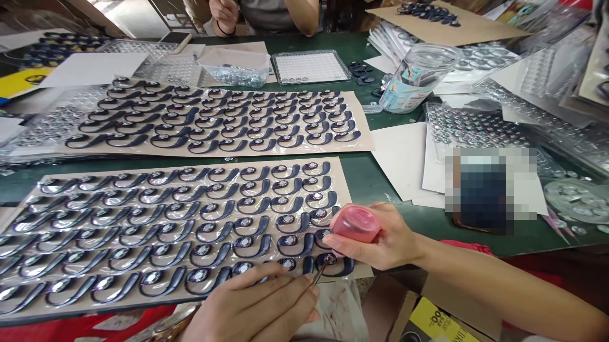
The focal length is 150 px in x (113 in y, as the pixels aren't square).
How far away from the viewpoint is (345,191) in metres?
0.264

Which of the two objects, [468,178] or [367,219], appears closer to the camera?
[367,219]

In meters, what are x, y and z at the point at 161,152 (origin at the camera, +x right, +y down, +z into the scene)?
(-0.277, -0.041, 0.275)

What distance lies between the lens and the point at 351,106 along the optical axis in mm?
348

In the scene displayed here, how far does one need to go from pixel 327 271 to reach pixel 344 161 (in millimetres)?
231

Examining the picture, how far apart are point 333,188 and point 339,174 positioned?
0.037 metres

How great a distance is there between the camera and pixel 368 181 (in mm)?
275

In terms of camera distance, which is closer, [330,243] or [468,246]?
[330,243]

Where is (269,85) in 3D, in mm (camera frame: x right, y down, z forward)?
(-123, -334, 447)

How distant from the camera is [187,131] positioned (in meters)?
0.303

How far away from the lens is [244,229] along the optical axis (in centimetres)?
22.7

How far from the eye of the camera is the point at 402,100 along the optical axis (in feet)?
1.086

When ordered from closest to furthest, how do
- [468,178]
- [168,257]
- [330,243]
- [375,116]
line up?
1. [330,243]
2. [168,257]
3. [468,178]
4. [375,116]

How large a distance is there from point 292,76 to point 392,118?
332 millimetres

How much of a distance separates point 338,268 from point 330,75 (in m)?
0.603

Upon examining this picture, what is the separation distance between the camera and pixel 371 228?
0.426 ft

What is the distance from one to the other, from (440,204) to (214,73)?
2.191 feet

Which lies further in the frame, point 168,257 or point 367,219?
point 168,257

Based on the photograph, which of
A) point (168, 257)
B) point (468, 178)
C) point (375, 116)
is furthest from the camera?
point (375, 116)

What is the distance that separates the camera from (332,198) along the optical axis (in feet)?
0.826

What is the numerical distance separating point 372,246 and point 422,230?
0.499ft

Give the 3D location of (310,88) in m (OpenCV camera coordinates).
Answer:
(-0.002, -0.311, 0.431)

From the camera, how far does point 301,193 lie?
26.1cm
